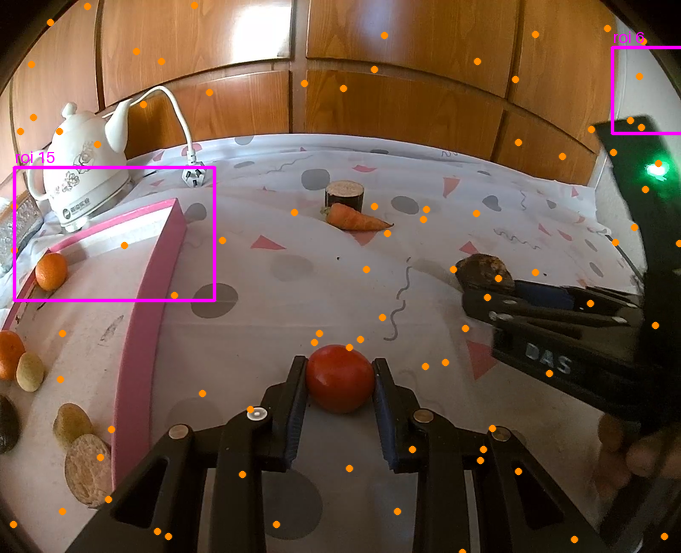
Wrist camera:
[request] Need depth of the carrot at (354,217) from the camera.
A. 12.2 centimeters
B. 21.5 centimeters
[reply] B.
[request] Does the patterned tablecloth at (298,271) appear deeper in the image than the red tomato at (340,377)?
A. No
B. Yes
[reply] B.
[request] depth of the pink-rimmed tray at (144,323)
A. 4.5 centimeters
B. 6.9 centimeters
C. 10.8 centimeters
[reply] C.
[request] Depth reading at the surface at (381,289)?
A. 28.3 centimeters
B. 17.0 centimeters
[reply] B.
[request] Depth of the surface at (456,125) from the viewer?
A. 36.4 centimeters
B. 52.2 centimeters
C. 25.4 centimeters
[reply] A.
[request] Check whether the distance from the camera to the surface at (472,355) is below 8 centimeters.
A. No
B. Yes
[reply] A.
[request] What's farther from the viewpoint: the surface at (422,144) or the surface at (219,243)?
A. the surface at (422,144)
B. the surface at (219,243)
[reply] A.
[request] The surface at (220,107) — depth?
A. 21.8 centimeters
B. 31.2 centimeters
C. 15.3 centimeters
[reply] B.
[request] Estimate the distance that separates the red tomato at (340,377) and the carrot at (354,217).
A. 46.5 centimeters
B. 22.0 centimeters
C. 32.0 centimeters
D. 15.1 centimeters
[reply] D.
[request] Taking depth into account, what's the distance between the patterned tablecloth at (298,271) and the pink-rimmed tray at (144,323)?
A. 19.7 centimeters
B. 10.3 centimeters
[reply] B.
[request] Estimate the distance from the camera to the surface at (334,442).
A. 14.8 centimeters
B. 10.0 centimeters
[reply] B.
